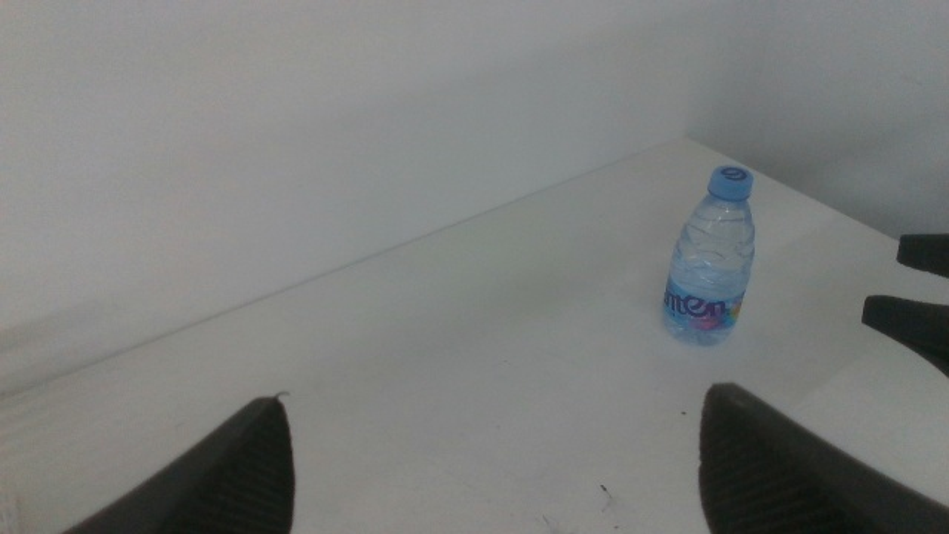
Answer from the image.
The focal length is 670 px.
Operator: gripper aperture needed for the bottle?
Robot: 60 mm
